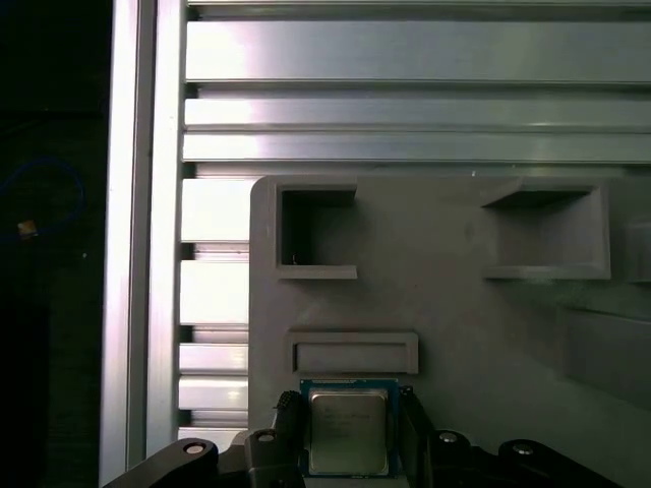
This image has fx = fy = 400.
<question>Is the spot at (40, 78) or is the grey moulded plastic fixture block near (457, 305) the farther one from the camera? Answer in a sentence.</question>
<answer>In this photo, of the spot at (40, 78) and the grey moulded plastic fixture block near (457, 305), the more distant one is the spot at (40, 78).</answer>
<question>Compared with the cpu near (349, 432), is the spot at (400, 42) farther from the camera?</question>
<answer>Yep</answer>
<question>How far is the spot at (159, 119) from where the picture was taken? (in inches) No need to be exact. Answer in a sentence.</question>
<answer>The range from the camera to the spot at (159, 119) is 8 inches.</answer>
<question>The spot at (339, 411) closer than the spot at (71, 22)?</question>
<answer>Yep</answer>
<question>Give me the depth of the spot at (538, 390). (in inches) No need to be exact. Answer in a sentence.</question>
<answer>Seen from the camera, the spot at (538, 390) lies at a depth of 7 inches.</answer>
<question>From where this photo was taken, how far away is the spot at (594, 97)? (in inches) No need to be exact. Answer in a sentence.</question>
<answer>The image puts the spot at (594, 97) at a depth of 8 inches.</answer>
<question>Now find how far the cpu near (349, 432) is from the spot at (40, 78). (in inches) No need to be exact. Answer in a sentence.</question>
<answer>The cpu near (349, 432) lies at a distance from the spot at (40, 78) of about 52 inches.</answer>
